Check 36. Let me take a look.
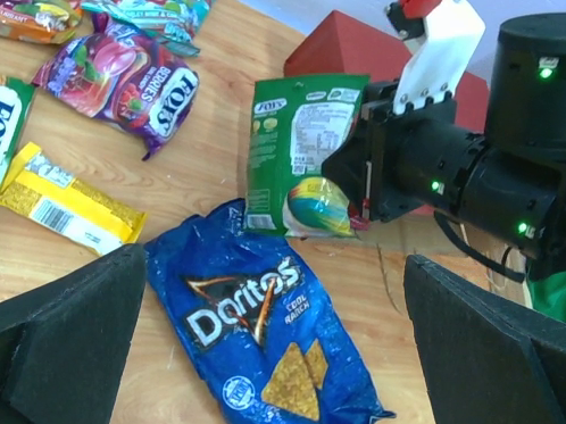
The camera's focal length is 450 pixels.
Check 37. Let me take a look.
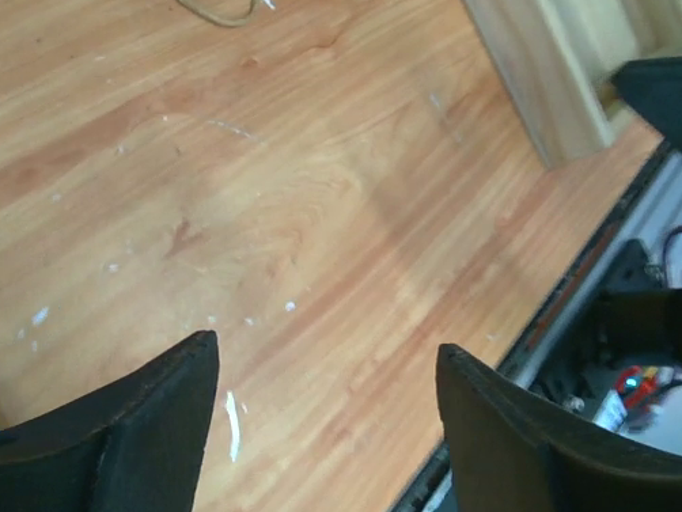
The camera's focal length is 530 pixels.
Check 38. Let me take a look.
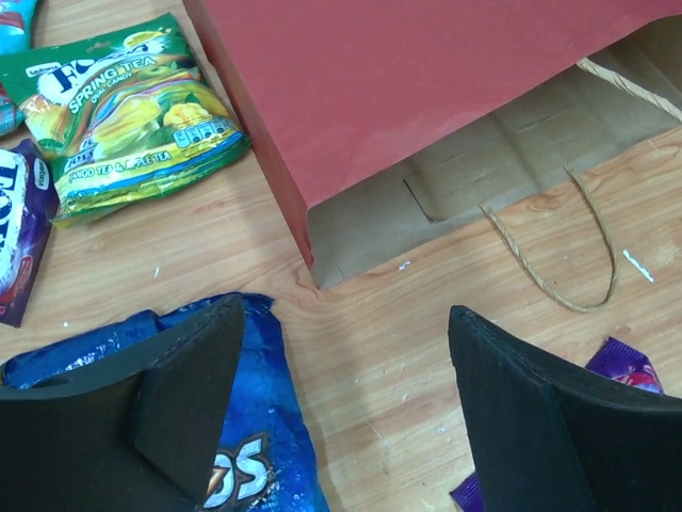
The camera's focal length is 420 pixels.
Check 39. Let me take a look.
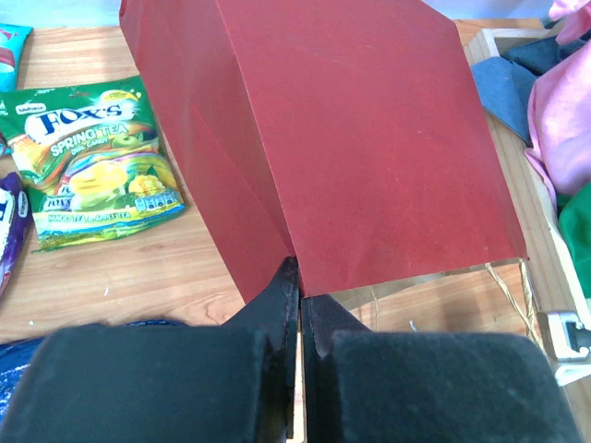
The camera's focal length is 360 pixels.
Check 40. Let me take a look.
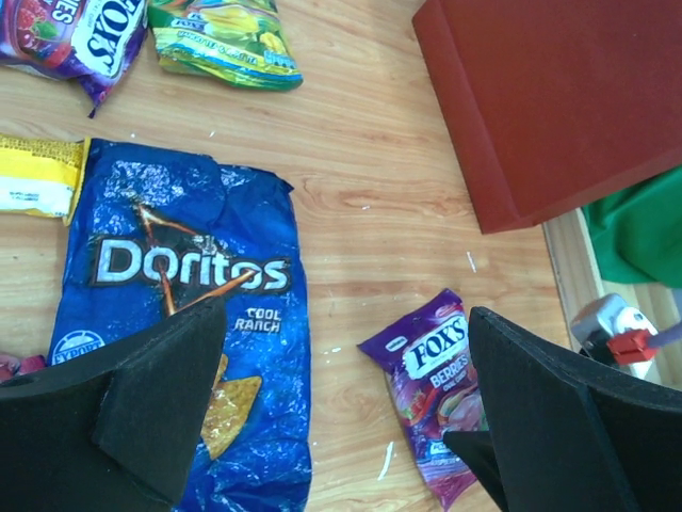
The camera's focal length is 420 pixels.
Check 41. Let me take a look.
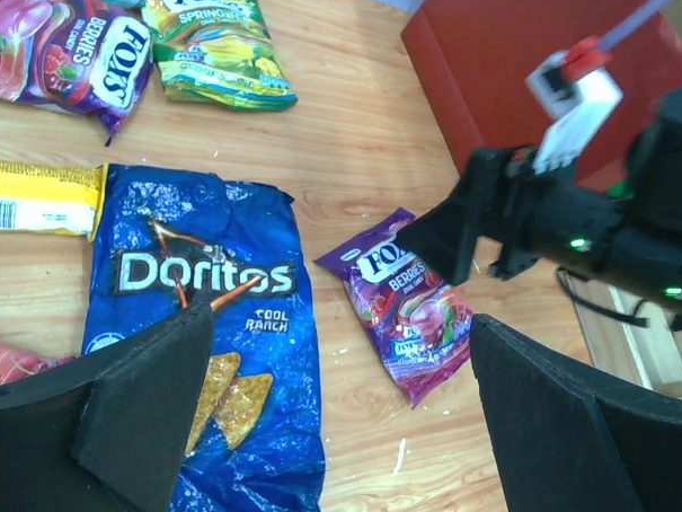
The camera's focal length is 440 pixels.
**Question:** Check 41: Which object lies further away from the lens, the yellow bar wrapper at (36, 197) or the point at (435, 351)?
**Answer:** the point at (435, 351)

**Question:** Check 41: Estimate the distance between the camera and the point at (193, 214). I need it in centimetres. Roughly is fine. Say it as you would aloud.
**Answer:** thirty-seven centimetres

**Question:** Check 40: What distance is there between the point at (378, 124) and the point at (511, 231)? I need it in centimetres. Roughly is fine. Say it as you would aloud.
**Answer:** twenty-three centimetres

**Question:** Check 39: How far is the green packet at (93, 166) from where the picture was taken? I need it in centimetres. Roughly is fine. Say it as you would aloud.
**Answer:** thirty-three centimetres

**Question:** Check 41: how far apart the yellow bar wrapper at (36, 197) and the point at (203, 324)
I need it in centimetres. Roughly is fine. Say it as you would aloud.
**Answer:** twenty-five centimetres

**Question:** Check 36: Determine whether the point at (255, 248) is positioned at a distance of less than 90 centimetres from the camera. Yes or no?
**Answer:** yes

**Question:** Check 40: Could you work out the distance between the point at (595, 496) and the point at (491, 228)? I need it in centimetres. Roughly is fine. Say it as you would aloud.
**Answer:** forty-eight centimetres

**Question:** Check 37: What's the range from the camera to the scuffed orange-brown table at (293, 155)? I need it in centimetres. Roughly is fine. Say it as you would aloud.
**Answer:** thirty-two centimetres

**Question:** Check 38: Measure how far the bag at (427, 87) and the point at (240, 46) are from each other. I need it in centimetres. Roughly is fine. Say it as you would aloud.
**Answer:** nine centimetres

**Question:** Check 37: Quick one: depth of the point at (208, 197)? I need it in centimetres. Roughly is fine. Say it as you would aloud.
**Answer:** twenty-eight centimetres

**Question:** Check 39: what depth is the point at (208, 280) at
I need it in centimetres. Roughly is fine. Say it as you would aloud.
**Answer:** thirty-six centimetres

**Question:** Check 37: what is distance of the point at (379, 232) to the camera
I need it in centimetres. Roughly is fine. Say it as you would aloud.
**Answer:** thirty-four centimetres

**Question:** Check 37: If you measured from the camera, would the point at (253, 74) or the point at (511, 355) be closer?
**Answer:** the point at (253, 74)

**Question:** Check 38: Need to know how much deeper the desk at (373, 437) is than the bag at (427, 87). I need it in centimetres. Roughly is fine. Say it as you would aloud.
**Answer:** seven centimetres

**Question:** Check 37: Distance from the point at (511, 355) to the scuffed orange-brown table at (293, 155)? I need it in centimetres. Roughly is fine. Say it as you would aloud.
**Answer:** twenty-two centimetres

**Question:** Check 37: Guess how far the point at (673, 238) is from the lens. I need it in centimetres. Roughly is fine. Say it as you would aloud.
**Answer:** fifty-six centimetres

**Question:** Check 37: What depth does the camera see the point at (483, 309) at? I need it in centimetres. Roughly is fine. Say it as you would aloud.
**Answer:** thirty-nine centimetres

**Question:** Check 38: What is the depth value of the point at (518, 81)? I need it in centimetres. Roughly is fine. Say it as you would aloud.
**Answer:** seventeen centimetres

